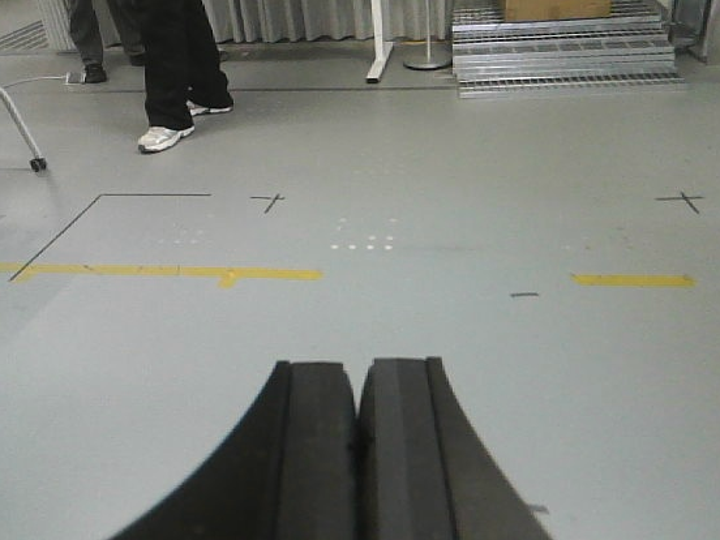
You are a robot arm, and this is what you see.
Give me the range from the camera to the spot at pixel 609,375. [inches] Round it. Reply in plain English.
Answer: The camera sees the spot at pixel 609,375 at a depth of 54 in.
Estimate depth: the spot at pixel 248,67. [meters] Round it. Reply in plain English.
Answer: The distance from the camera to the spot at pixel 248,67 is 3.46 m.
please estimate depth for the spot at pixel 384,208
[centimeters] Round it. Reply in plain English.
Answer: The range from the camera to the spot at pixel 384,208 is 203 cm.
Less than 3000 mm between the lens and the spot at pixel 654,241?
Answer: Yes
